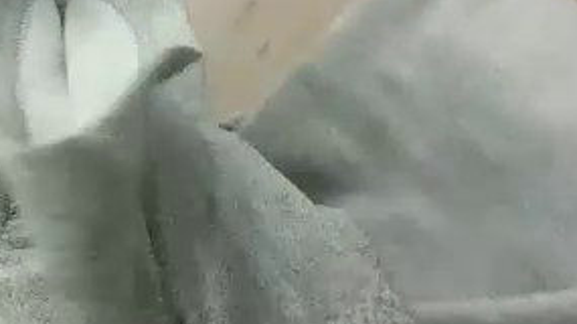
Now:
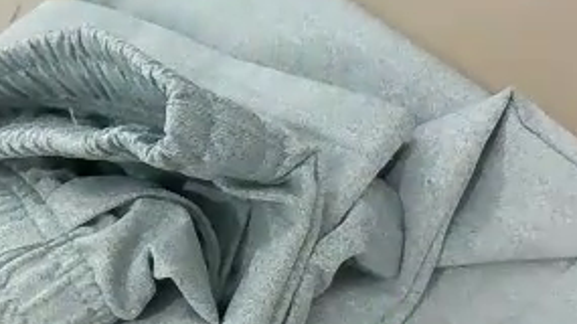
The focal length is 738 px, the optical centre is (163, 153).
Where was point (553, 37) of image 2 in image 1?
out of view
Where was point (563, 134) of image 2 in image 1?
out of view
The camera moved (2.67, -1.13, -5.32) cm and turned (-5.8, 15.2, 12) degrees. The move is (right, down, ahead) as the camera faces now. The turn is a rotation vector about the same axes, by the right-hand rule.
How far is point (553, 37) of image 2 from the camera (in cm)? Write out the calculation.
Same point in image 1: out of view, so can't triangulate
Depth ≈ 20.6 cm
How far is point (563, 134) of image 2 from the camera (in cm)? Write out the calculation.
Same point in image 1: out of view, so can't triangulate
Depth ≈ 19.4 cm
